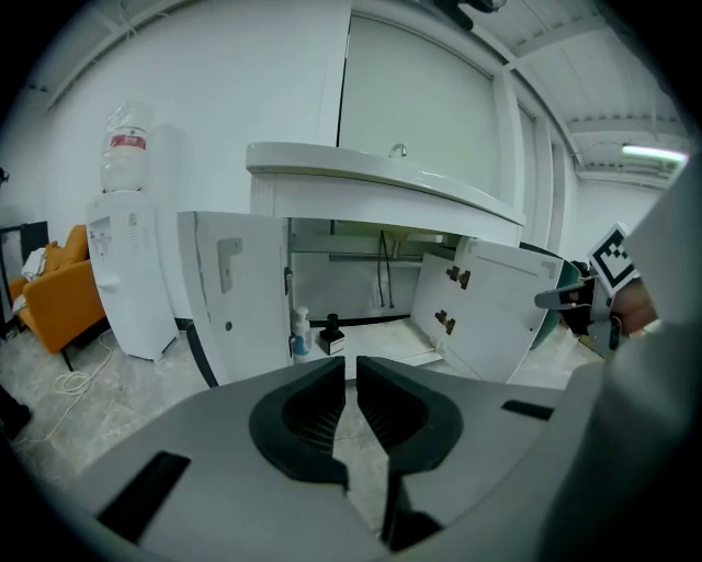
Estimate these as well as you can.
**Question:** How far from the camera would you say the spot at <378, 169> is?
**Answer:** Around 0.291 meters.

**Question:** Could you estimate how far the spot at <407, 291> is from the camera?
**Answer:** It's 0.981 meters away.

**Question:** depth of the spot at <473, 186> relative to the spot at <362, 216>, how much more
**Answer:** 0.732 meters more distance.

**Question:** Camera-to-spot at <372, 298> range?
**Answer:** Maybe 0.958 meters.

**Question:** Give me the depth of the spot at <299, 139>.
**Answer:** That's 0.639 meters.

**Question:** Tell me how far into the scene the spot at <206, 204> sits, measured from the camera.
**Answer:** I'd say 0.622 meters.

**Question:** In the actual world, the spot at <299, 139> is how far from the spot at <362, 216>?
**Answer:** About 0.668 meters apart.

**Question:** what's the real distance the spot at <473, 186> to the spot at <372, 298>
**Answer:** About 1.247 meters apart.

